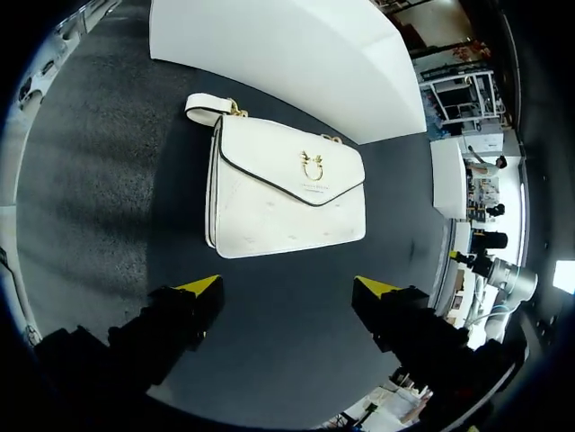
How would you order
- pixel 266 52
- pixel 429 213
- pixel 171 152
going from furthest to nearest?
pixel 429 213
pixel 171 152
pixel 266 52

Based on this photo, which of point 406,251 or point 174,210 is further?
point 406,251

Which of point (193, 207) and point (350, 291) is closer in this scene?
point (193, 207)

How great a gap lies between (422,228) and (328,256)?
1.632 ft

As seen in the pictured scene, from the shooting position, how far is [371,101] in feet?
0.647

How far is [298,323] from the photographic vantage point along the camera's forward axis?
0.280 meters

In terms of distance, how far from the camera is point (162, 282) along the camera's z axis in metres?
0.176

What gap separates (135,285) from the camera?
157 millimetres

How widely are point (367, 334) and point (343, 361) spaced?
0.096 meters

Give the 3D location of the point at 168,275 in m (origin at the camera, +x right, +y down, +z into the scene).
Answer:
(-0.137, 0.070, 0.181)

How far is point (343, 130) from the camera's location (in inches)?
11.57

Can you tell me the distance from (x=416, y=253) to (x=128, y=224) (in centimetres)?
73.8

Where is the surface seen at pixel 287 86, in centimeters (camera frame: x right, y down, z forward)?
(0.1, -16.2, 20.3)

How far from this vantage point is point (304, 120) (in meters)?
0.269

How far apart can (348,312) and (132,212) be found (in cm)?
40.7

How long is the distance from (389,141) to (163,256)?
20.64 inches

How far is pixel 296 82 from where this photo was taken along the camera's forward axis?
193 mm

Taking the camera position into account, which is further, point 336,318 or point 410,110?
point 336,318

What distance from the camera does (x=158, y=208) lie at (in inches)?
6.87

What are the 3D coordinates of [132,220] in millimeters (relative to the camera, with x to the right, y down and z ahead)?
(-169, 7, 158)

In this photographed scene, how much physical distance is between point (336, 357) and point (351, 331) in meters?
0.076

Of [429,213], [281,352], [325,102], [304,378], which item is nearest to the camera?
[325,102]

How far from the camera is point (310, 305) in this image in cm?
29.0
